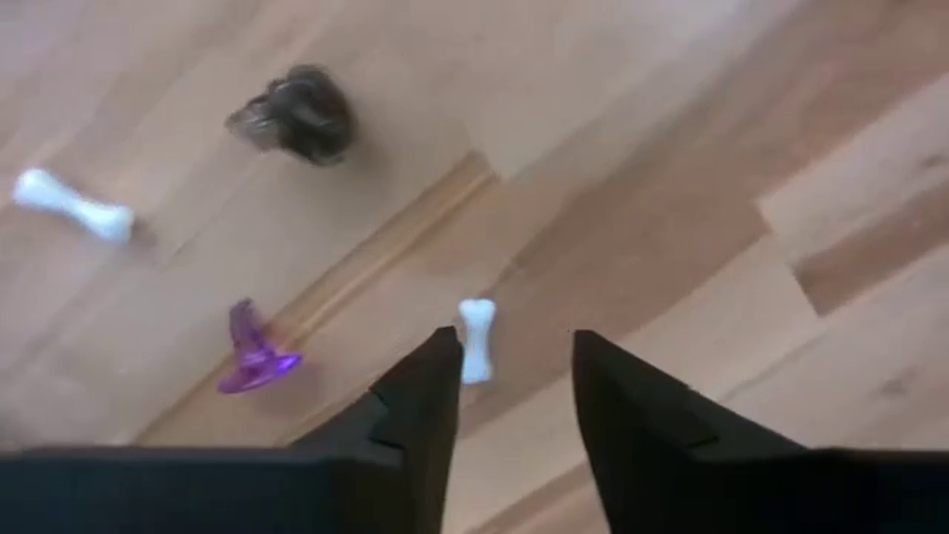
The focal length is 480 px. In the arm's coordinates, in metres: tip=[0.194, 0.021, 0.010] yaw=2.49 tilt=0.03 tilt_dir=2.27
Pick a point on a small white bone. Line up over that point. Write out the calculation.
Small white bone: at (476, 340)
Where the gripper would land: (511, 304)
Offset right in the picture ≈ -0.010 m
Offset up in the picture ≈ -0.011 m
Picture right, in the arm's axes = (cos(yaw), sin(yaw)) = (cos(2.49), sin(2.49)) = (-0.795, 0.606)
Picture up, in the arm's axes = (-sin(yaw), cos(yaw)) = (-0.606, -0.795)
Move = offset right × picture right + offset up × picture up = -0.010 × (-0.795, 0.606) + (-0.011) × (-0.606, -0.795) = (0.015, 0.003) m
Goal = tip + move = (0.194, 0.021) + (0.015, 0.003) = (0.209, 0.024) m
Length of the move = √(0.015² + 0.003²) = 0.015 m
Lined up before moving (within 0.02 m)? 0.015 < 0.02, so yes
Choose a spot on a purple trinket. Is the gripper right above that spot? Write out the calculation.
Purple trinket: at (255, 353)
Where the gripper would land: (511, 304)
Offset right in the picture ≈ -0.073 m
Offset up in the picture ≈ -0.013 m
Picture right, in the arm's axes = (cos(yaw), sin(yaw)) = (cos(2.49), sin(2.49)) = (-0.795, 0.606)
Picture up, in the arm's axes = (-sin(yaw), cos(yaw)) = (-0.606, -0.795)
Move = offset right × picture right + offset up × picture up = -0.073 × (-0.795, 0.606) + (-0.013) × (-0.606, -0.795) = (0.066, -0.034) m
Goal = tip + move = (0.194, 0.021) + (0.066, -0.034) = (0.260, -0.013) m
Length of the move = √(0.066² + (-0.034)²) = 0.074 m
Lined up (within 0.02 m)? 0.074 ≥ 0.02, so no
